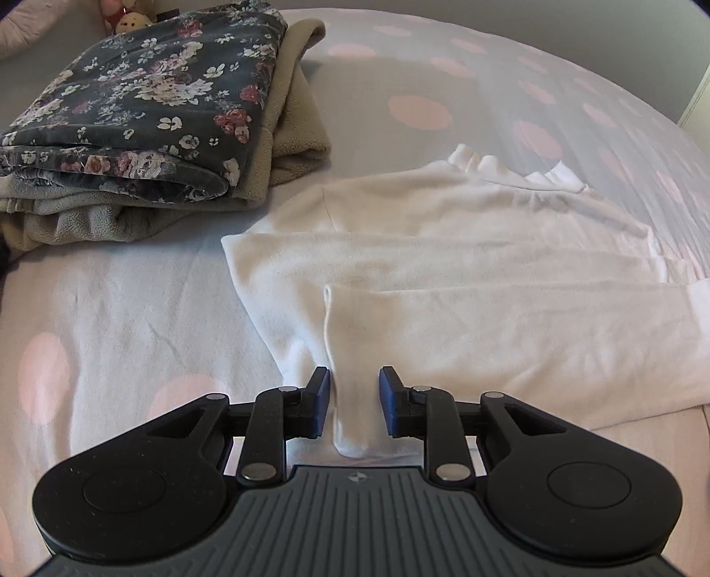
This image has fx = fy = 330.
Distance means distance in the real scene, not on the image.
<question>The spot at pixel (417,173) to the spot at pixel (622,282), how far? Tell me briefly.</question>
<answer>Just about 21.5 cm.</answer>
<question>The spot at pixel (606,124) to the spot at pixel (274,136), how far? Tell me briefly.</question>
<answer>Just about 55.8 cm.</answer>
<question>The spot at pixel (429,48) to the spot at pixel (147,235), how far? Tell me briefly.</question>
<answer>Just about 50.9 cm.</answer>
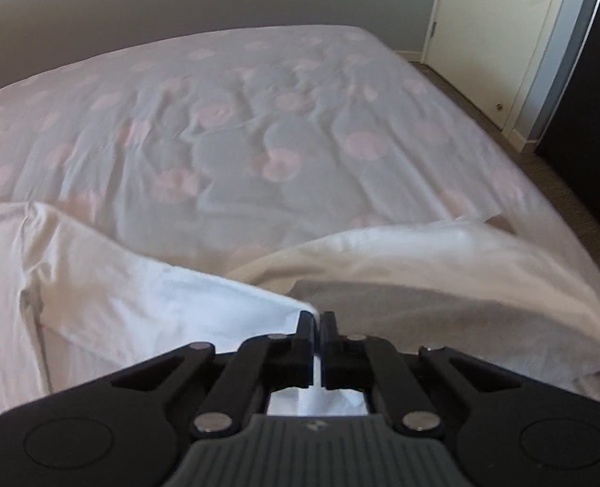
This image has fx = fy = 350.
<question>The spot at pixel (314,64) to the spot at pixel (295,186), how far? Tell me briefly.</question>
<answer>Just about 43.2 cm.</answer>
<question>The spot at pixel (123,262) to the spot at pixel (469,144), how far? Tell me briefly.</question>
<answer>Just about 60.4 cm.</answer>
<question>The spot at pixel (38,337) to the spot at pixel (571,180), how far? Tell me briefly.</question>
<answer>Just about 194.0 cm.</answer>
